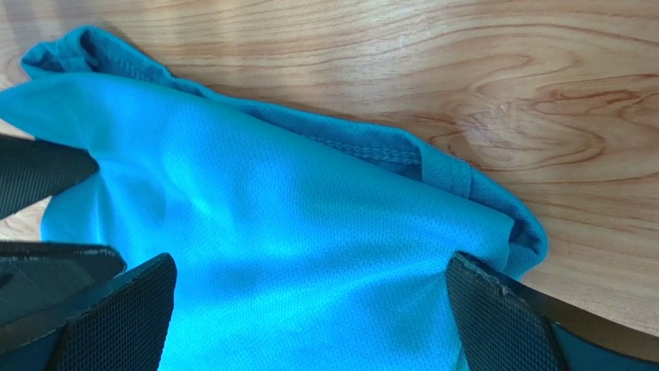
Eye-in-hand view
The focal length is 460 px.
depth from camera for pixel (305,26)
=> roughly 0.149 m
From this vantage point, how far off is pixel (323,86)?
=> roughly 0.155 m
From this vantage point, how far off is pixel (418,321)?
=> roughly 0.148 m
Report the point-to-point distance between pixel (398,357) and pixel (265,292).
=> roughly 0.054 m
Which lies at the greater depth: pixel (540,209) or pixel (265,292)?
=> pixel (265,292)
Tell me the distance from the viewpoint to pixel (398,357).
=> roughly 0.152 m
